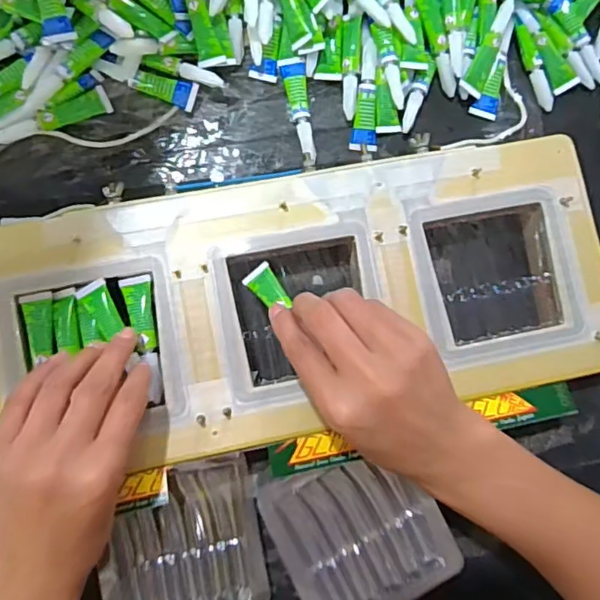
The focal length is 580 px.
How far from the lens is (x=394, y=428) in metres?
0.303

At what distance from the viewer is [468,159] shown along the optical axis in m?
0.395

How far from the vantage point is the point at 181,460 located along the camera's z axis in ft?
1.214

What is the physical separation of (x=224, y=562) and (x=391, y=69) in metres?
0.364

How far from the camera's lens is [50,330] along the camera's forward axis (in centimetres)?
37.4

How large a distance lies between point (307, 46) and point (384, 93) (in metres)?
0.066

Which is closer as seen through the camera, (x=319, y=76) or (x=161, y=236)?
(x=161, y=236)

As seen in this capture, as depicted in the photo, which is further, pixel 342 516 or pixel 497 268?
pixel 497 268

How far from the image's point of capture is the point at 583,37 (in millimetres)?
434

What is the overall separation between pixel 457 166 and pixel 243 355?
0.642 feet

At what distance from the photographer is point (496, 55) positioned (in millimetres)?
428

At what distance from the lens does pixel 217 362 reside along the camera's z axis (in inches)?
14.75

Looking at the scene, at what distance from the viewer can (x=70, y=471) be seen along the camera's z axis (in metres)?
0.293

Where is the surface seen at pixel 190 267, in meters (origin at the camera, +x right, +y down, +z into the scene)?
(-0.070, -0.023, 0.377)

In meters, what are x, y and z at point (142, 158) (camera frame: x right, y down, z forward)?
(-0.115, -0.105, 0.417)

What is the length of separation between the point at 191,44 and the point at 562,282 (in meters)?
0.313

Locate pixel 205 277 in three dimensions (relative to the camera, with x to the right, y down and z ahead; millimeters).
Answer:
(-61, -16, 378)

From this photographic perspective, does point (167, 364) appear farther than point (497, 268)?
No

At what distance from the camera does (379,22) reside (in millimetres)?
412

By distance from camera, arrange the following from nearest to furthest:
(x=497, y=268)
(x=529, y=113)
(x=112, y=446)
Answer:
(x=112, y=446) → (x=529, y=113) → (x=497, y=268)

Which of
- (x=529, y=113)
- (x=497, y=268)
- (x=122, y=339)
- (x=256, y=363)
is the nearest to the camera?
(x=122, y=339)

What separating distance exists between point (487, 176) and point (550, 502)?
21.0cm

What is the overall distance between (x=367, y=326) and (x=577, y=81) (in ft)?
0.956
